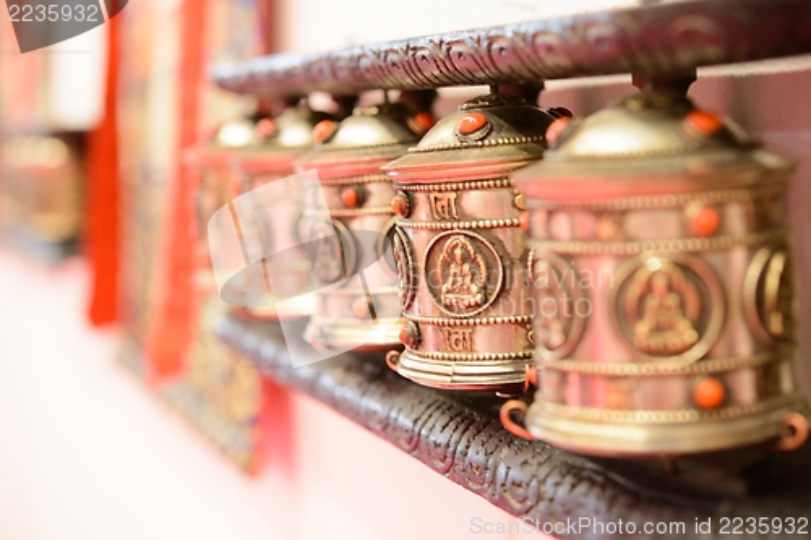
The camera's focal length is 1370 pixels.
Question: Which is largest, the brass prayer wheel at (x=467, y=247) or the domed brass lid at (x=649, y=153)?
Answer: brass prayer wheel

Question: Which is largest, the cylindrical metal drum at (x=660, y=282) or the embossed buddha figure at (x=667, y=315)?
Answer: cylindrical metal drum

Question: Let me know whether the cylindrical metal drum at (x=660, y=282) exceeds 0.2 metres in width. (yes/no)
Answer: no

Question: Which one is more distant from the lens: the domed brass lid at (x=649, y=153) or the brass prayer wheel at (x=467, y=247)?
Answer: brass prayer wheel

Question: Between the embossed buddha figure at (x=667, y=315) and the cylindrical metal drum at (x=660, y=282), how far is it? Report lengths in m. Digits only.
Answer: 0.012

